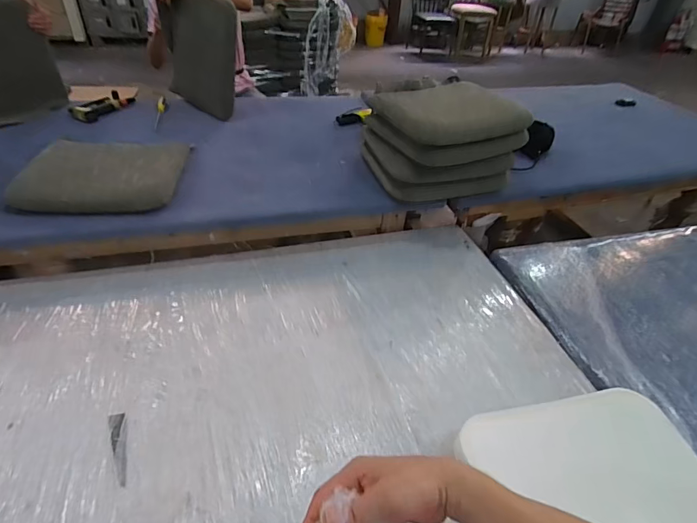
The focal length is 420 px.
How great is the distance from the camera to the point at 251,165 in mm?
1513

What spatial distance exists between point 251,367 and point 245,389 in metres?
0.064

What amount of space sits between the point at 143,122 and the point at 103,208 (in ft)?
1.924

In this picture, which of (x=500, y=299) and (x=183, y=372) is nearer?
(x=183, y=372)

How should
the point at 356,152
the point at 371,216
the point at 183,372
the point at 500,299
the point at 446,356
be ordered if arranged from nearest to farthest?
the point at 183,372
the point at 446,356
the point at 500,299
the point at 371,216
the point at 356,152

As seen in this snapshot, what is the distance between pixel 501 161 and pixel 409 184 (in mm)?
318

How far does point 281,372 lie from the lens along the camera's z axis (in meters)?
1.006

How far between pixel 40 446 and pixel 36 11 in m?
1.528

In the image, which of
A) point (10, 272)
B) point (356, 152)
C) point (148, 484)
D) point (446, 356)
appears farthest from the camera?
point (10, 272)

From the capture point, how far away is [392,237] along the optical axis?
1.421 metres

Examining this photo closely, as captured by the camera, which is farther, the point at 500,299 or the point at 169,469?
the point at 500,299

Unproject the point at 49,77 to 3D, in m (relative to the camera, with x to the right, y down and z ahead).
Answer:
(-1.176, -0.723, 1.647)

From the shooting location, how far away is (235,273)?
1.246 meters

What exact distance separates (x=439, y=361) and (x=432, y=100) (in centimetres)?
85.5

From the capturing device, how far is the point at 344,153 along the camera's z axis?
1.589 metres

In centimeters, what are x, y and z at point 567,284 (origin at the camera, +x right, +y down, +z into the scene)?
(68.1, 7.0, 130.0)

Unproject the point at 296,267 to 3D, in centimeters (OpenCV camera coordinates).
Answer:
(-15.9, 1.8, 128.7)

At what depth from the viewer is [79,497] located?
0.767 m

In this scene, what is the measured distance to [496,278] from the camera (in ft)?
4.279

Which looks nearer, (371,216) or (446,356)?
(446,356)

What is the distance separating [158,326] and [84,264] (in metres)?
1.160

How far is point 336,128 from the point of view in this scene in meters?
1.771

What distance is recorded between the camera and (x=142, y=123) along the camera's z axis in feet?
5.356
